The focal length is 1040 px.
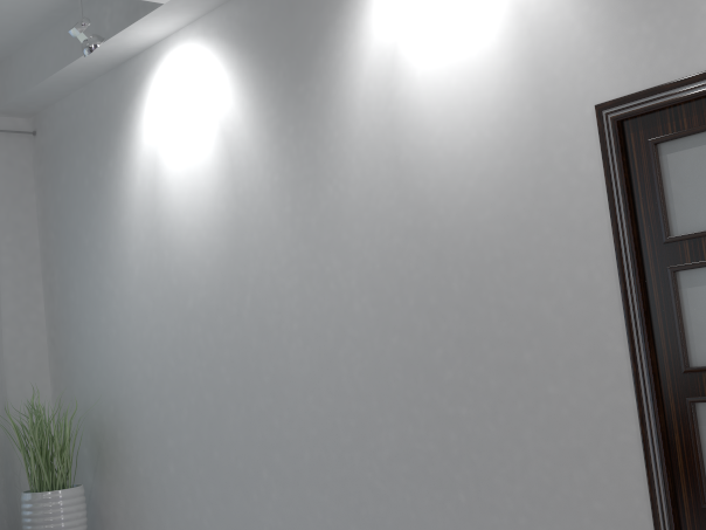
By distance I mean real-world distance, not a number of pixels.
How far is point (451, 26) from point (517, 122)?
547mm

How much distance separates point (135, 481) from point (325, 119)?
2703 mm

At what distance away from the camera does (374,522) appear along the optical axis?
4.72m

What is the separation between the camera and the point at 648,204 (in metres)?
3.71

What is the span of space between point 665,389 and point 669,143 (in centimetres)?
85

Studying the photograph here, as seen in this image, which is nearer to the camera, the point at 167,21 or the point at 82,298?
the point at 167,21

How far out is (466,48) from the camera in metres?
4.28

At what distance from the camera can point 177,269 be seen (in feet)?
19.3

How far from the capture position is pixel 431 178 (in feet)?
14.5

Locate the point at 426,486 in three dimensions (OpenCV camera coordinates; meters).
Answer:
(0.31, 0.95, 4.49)

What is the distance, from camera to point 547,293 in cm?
400

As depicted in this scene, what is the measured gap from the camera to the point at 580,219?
3.89 metres

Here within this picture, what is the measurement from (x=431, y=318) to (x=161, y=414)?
2.25m

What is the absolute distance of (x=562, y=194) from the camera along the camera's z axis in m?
3.95

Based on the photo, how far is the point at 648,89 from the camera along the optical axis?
3.67m

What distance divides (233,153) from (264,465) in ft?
5.37

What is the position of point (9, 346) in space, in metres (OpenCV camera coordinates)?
(-2.34, 0.56, 6.94)

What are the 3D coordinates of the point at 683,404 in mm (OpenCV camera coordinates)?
(1126, 475, 3623)

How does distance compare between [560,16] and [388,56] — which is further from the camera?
[388,56]

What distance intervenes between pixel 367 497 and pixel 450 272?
45.6 inches

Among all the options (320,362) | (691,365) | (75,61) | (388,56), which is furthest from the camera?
(75,61)

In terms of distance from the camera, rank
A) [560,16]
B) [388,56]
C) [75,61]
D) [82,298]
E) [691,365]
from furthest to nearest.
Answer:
[82,298] > [75,61] > [388,56] > [560,16] > [691,365]

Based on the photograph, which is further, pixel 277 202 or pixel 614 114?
pixel 277 202
